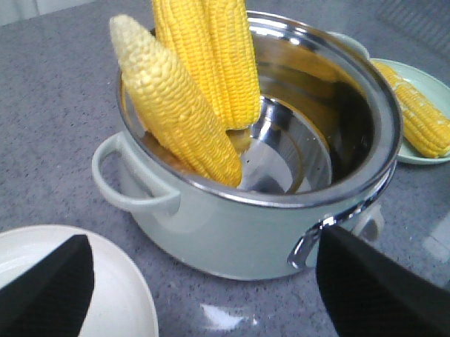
To line up with the gripper, should the cream plate near (119, 326) travel right or left across the picture?
Answer: right
Would the corn be too far for the gripper if its fingertips can move just 7 cm?
Answer: Yep.
Assuming the cream plate near (119, 326) stays put, should the corn be carried down or up in the picture to reach it?
Answer: down
